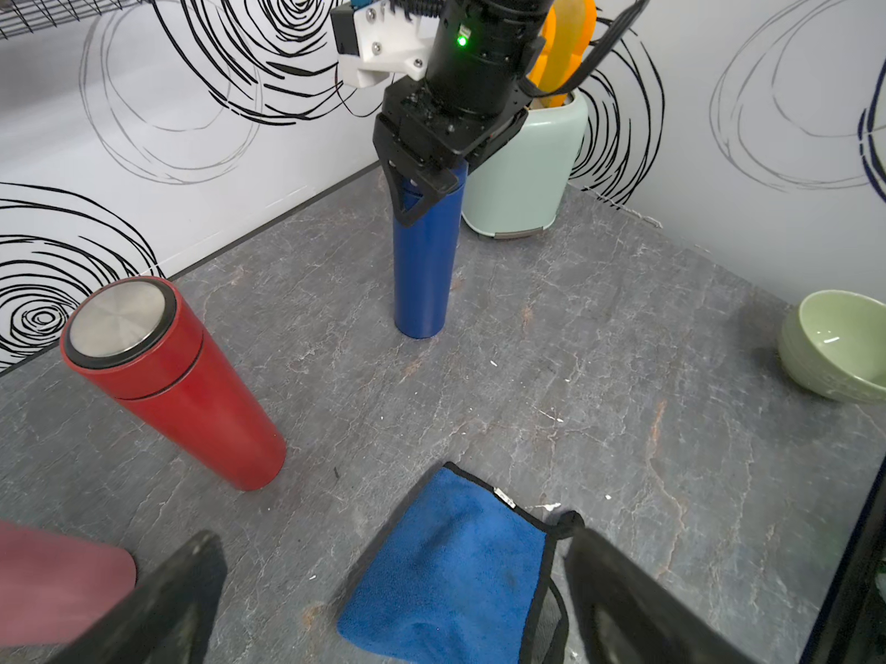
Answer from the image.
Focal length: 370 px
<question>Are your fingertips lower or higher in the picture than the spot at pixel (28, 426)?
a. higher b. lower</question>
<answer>b</answer>
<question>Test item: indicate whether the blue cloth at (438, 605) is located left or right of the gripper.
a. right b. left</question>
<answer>a</answer>
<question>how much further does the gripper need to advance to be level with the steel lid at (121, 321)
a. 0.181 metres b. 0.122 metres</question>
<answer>b</answer>
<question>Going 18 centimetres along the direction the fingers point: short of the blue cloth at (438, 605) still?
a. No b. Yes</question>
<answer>a</answer>
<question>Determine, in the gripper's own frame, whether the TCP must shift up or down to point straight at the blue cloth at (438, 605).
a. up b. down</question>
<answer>b</answer>
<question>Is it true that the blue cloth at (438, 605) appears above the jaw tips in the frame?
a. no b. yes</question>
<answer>a</answer>
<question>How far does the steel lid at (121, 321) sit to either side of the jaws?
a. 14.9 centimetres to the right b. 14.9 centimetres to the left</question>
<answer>b</answer>
